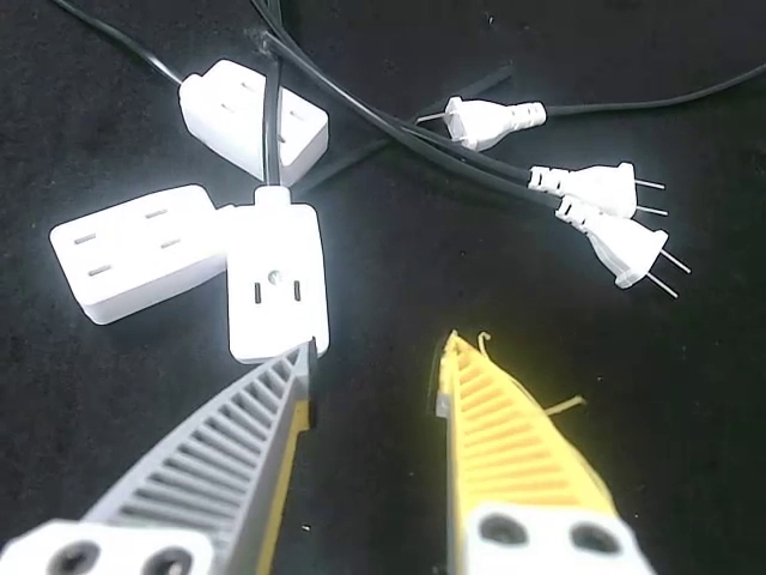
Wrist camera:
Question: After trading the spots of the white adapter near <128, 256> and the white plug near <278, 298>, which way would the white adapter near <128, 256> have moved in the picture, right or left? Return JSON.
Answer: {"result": "right"}

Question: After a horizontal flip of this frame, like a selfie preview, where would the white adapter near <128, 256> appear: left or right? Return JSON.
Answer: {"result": "right"}

